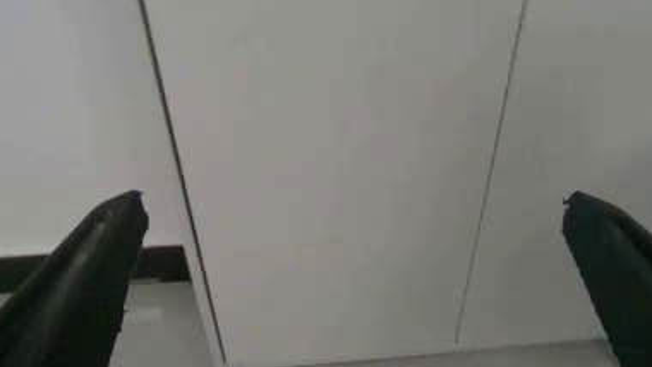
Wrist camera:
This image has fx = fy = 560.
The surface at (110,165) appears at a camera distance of 53.5 cm.
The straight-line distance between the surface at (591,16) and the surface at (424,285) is 20.0 cm.
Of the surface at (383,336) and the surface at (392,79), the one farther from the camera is the surface at (383,336).
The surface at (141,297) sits 60.8 cm from the camera.
